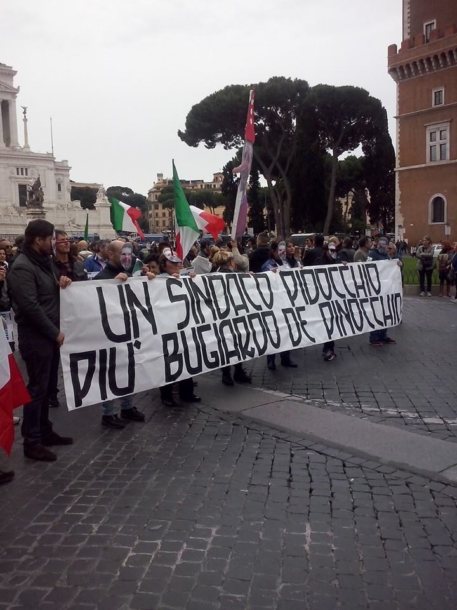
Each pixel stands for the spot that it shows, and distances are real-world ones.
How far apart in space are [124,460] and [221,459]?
30.6 inches

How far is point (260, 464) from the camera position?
4508 mm

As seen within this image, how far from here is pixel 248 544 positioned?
3328mm

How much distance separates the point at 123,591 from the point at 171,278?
3695 millimetres

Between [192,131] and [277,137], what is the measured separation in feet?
20.8

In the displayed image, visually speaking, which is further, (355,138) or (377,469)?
(355,138)

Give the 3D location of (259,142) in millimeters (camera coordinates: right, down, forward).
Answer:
(2315, -11994, 43281)

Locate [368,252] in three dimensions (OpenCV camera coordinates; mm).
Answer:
(2433, -910, 10211)

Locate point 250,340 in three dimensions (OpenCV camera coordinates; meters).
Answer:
(0.26, 0.42, 6.95)

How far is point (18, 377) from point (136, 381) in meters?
1.28

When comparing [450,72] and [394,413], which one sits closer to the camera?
[394,413]

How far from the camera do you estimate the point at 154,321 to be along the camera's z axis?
5859mm

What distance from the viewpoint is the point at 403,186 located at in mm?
47000

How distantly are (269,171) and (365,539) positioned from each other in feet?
140

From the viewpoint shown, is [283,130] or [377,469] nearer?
[377,469]

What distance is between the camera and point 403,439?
4938 mm

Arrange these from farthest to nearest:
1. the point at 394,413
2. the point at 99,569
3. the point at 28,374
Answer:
the point at 394,413 → the point at 28,374 → the point at 99,569

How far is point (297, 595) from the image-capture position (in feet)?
9.34

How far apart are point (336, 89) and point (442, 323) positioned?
34.7m

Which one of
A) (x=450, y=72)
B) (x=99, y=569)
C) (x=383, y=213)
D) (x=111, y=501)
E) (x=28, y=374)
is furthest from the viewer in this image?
(x=383, y=213)

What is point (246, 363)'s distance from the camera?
27.0 ft

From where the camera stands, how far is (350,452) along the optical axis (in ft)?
15.5

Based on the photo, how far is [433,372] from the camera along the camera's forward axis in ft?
24.3
